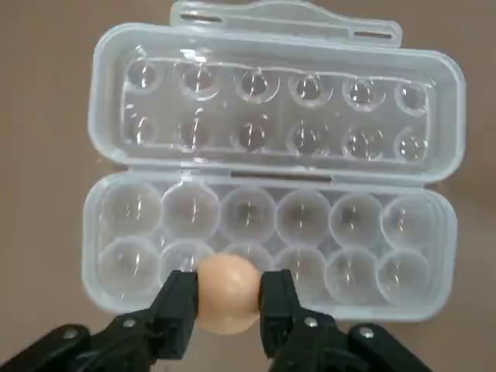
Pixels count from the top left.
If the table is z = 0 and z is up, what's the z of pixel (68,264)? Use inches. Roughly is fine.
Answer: Measured up from the table, pixel (68,264) is at 0 in.
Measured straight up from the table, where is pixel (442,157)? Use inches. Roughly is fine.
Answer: Relative to the table, the height of pixel (442,157) is 1 in.
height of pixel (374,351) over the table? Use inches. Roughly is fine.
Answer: Pixel (374,351) is 8 in above the table.
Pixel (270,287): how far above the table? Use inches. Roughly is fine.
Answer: Measured up from the table, pixel (270,287) is at 6 in.
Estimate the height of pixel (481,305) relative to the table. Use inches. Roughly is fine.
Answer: Relative to the table, the height of pixel (481,305) is 0 in.
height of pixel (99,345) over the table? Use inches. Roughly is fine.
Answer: Pixel (99,345) is 7 in above the table.
